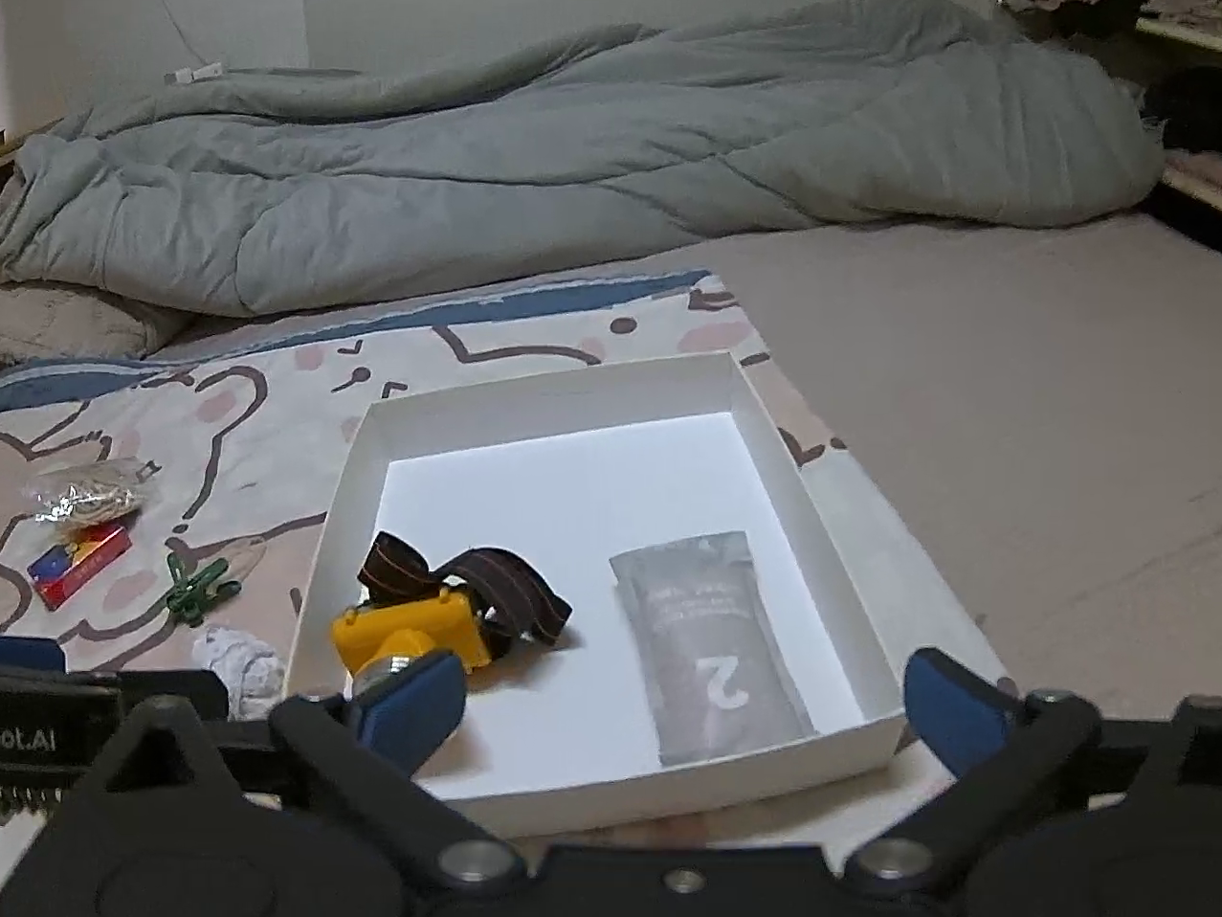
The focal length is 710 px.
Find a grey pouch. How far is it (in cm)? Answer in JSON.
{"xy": [715, 673], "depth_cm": 31.7}
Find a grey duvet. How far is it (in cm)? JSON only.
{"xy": [242, 192], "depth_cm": 72.4}
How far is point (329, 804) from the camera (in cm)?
6.5
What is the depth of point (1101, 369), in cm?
60.3
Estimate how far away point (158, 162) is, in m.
0.699
